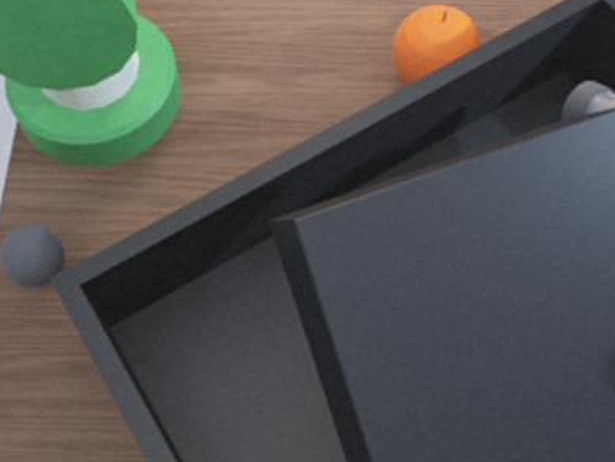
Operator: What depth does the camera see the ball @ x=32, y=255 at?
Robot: about 42.7 cm
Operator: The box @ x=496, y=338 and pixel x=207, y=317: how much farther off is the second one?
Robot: about 13.6 cm
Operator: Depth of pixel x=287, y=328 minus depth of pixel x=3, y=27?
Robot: about 6.4 cm
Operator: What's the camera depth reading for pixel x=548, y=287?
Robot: about 31.8 cm
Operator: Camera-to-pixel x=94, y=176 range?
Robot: about 49.6 cm
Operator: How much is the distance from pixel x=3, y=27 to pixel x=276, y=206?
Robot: about 18.4 cm
